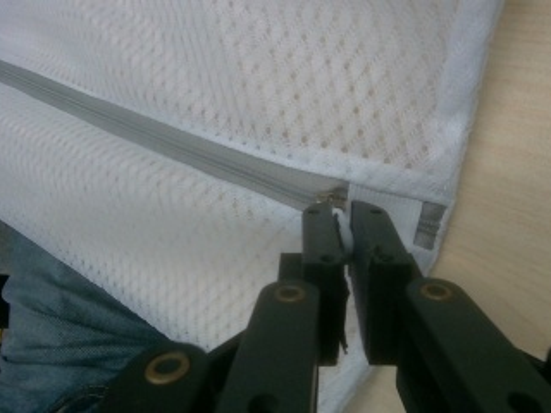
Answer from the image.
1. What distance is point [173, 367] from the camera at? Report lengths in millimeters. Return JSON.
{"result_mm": 58}
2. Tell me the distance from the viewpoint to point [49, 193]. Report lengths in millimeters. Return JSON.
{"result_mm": 235}
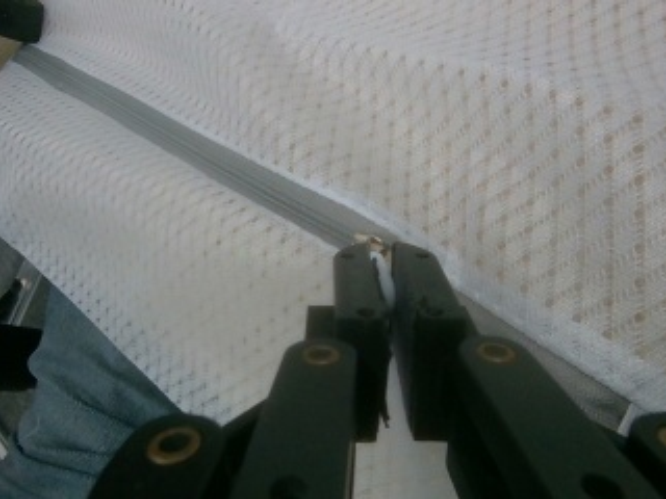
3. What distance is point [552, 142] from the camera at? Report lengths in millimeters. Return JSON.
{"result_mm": 142}
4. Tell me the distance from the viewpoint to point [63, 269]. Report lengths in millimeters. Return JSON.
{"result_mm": 219}
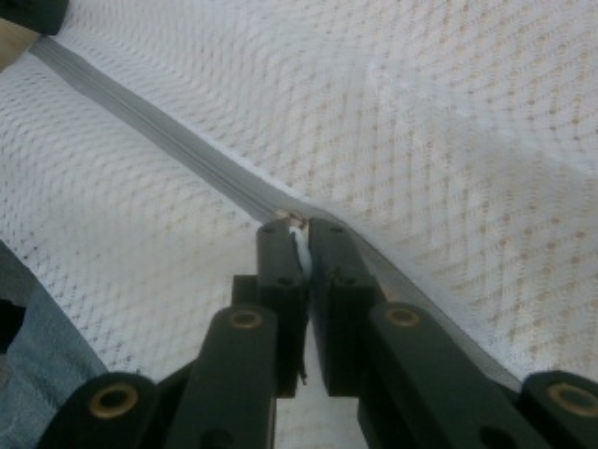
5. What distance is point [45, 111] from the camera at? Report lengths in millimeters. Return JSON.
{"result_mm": 204}
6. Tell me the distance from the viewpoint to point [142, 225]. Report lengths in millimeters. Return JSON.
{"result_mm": 175}
